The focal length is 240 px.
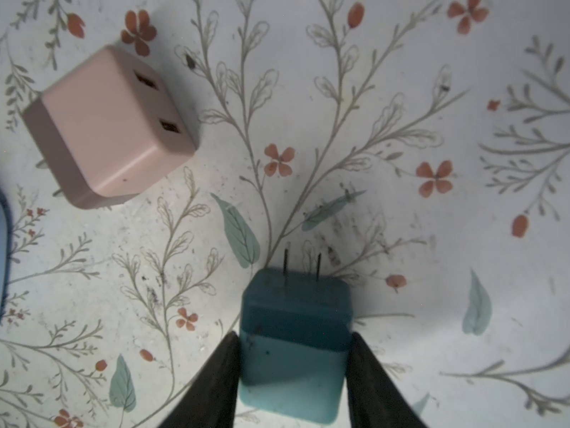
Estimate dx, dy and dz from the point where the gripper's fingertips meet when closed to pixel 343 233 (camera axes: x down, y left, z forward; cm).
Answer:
(-4.0, -2.3, 0.7)

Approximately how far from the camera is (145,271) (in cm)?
12.4

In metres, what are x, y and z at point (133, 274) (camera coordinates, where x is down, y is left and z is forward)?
(0.029, 0.077, 0.125)

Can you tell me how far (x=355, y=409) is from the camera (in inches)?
3.23

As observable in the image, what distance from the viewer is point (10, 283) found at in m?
0.142

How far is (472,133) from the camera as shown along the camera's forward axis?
8.7 cm

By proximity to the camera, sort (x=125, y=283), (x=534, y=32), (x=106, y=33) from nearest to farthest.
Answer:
(x=534, y=32), (x=106, y=33), (x=125, y=283)

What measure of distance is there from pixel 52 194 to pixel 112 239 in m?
0.039

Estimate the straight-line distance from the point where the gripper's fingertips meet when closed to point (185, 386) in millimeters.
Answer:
75

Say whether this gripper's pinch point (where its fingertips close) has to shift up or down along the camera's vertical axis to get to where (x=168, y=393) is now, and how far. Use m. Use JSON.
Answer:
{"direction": "down", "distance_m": 0.042}

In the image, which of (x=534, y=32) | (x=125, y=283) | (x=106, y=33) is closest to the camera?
(x=534, y=32)

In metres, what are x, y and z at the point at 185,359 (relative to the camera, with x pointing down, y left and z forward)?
(0.070, 0.051, 0.128)

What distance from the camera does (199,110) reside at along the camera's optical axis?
104 mm

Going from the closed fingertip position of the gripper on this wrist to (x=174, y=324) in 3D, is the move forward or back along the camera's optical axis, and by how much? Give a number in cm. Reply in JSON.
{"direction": "forward", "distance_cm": 3.0}

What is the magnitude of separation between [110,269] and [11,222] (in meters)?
0.062

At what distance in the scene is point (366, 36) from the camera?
0.288 feet

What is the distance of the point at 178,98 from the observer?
0.345 ft

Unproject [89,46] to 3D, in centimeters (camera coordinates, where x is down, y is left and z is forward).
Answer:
(-7.0, 8.7, 10.9)

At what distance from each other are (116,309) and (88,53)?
0.383ft

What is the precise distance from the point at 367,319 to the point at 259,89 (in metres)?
0.103

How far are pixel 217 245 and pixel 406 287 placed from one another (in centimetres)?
8.6

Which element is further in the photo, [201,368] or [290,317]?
[201,368]

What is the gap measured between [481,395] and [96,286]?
0.190 meters

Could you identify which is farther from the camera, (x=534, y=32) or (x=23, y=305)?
(x=23, y=305)

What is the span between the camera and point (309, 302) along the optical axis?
3.38 inches

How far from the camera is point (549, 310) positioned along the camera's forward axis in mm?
92
